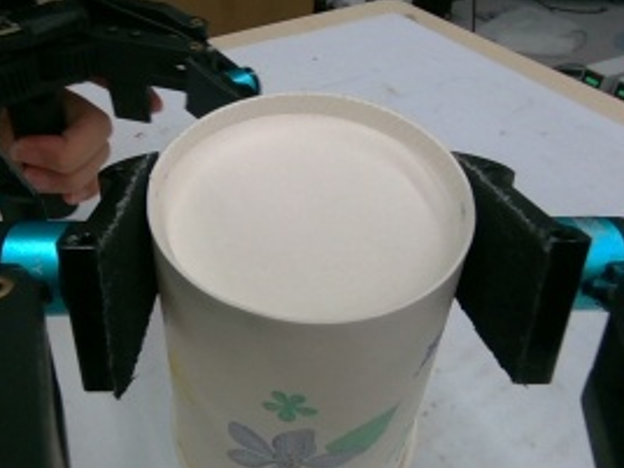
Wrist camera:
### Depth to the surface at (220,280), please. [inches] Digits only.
3.0

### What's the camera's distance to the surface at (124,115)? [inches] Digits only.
8.4

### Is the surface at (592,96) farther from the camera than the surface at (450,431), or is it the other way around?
surface at (592,96)

